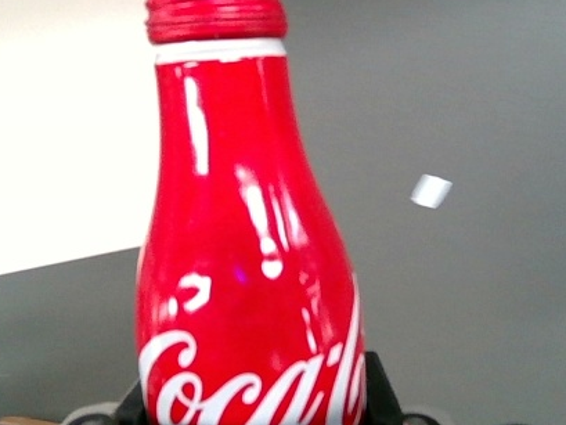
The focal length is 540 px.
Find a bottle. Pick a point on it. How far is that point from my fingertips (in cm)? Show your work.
Where the fingertips would meet: at (262, 376), depth ≈ 15.5 cm
Bottle: at (251, 337), depth ≈ 9.3 cm
Forward = object depth - fingertip depth = 9.3 - 15.5 = -6.2 cm
Right of the fingertips ≈ 0.2 cm
Down from the fingertips ≈ -2.8 cm
Total distance = sqrt(forward^2 + right^2 + down^2) = sqrt((-6.2)^2 + 0.2^2 + (-2.8)^2) = 6.8 cm
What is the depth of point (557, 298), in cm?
52.5
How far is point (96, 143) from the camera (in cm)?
51.4
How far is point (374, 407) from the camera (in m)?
0.116
